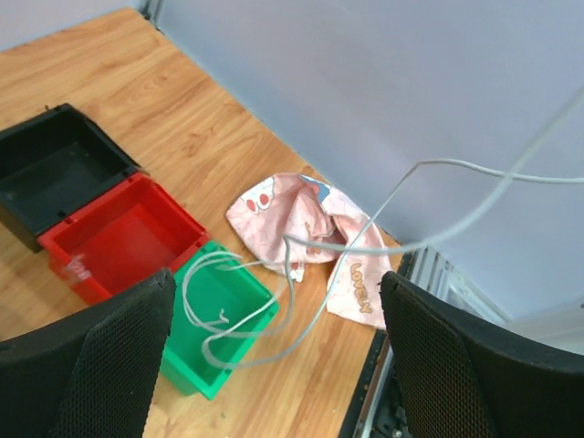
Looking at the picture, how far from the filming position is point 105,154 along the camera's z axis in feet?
1.719

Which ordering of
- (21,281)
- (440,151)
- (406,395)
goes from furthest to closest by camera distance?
1. (440,151)
2. (21,281)
3. (406,395)

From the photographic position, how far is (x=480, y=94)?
2.073ft

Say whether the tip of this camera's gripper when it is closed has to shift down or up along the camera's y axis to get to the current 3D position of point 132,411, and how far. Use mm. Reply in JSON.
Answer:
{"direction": "down", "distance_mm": 32}

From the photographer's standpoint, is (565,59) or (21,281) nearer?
(21,281)

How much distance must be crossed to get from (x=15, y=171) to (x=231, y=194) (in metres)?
0.297

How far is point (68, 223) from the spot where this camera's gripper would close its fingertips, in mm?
344

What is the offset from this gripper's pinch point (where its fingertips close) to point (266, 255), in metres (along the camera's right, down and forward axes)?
(-0.031, 0.035, 0.442)

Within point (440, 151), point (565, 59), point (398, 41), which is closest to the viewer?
point (565, 59)

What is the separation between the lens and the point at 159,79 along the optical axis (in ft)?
2.219

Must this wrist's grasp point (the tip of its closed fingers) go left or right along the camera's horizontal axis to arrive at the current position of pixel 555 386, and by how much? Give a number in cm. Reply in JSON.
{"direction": "right", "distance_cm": 4.2}

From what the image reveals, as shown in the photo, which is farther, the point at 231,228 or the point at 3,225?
the point at 231,228

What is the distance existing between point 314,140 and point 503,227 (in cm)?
40.0

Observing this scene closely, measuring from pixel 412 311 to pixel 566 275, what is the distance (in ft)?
2.699

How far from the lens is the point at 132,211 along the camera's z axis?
0.530 meters

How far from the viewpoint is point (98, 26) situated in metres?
0.659

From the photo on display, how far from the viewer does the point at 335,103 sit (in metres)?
0.742

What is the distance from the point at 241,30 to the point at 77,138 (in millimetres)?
373

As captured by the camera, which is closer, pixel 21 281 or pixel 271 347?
pixel 21 281

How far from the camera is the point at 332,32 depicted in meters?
0.666

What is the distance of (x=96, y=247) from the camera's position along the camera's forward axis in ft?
1.581

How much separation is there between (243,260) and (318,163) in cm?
33.6

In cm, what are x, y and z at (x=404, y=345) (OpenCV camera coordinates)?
(3.3, 3.7, 11.5)

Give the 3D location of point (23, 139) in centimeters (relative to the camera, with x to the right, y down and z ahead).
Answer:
(-31.2, -9.3, 44.1)

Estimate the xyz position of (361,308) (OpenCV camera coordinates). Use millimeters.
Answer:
(114, 148, 654)

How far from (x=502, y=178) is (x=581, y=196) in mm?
122

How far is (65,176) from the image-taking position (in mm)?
503
